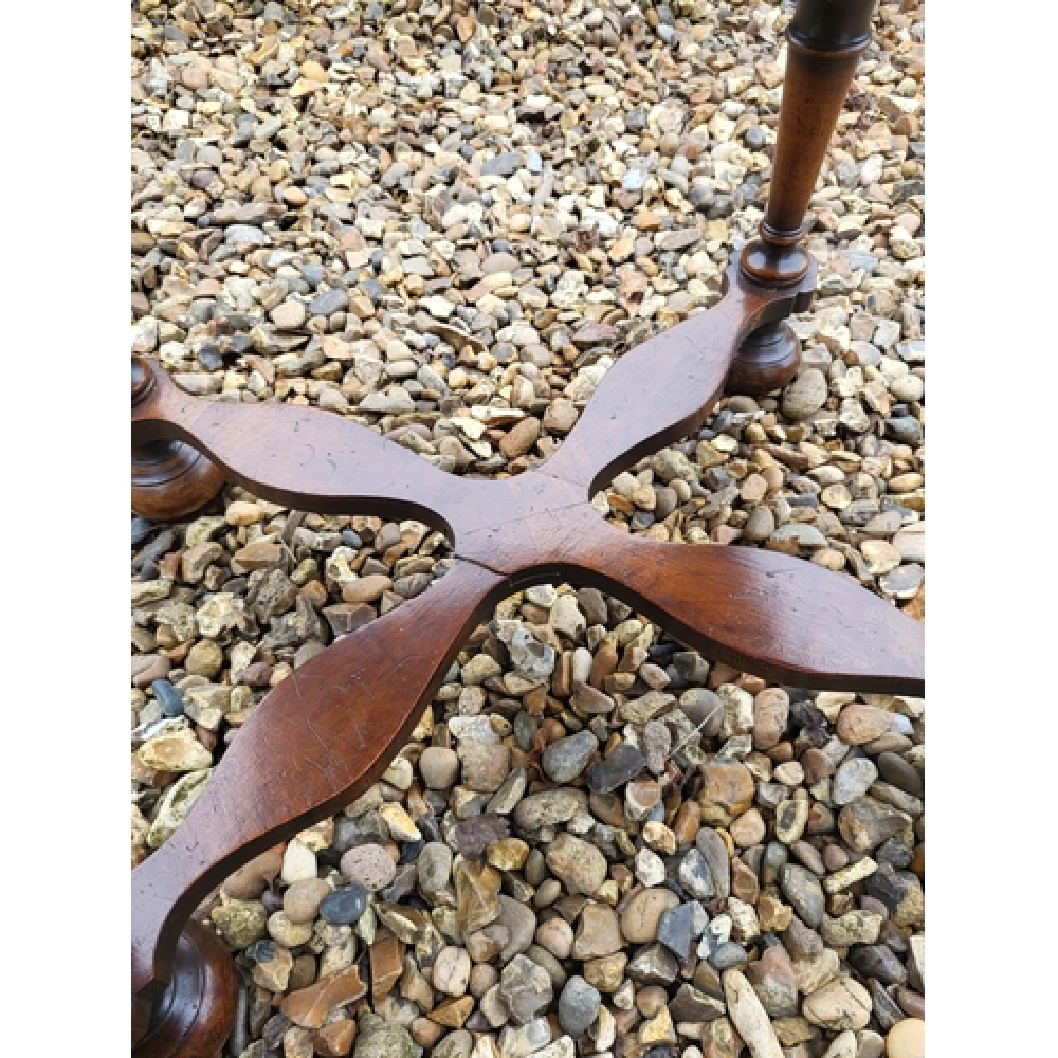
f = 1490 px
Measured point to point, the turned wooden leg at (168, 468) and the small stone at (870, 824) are 46.4 cm apart.
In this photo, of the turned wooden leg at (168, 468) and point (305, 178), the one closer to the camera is the turned wooden leg at (168, 468).
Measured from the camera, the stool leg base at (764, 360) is 98.4 cm away.
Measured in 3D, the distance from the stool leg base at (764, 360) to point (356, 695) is 39.4 cm.
